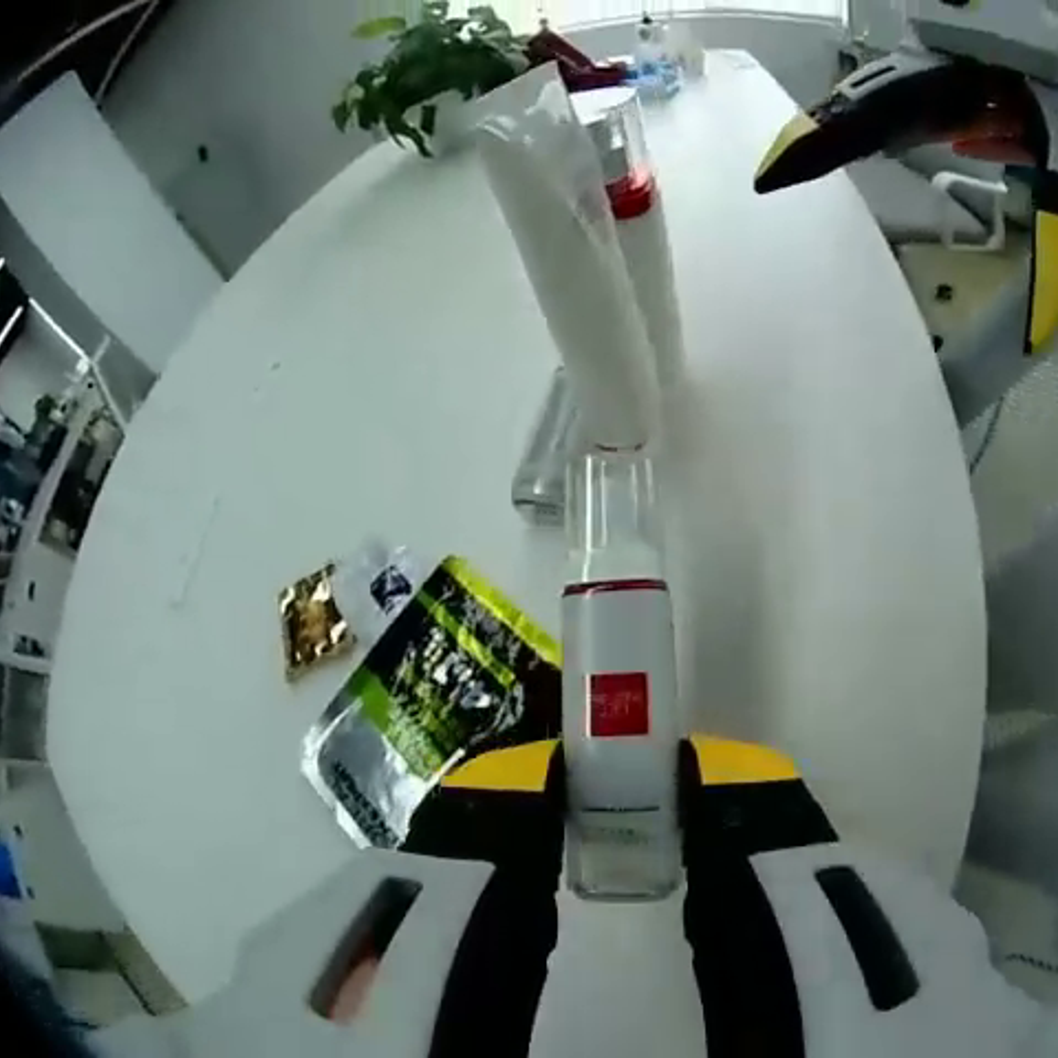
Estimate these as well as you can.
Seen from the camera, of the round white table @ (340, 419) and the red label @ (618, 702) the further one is the round white table.
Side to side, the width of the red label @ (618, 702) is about 0.014 m.
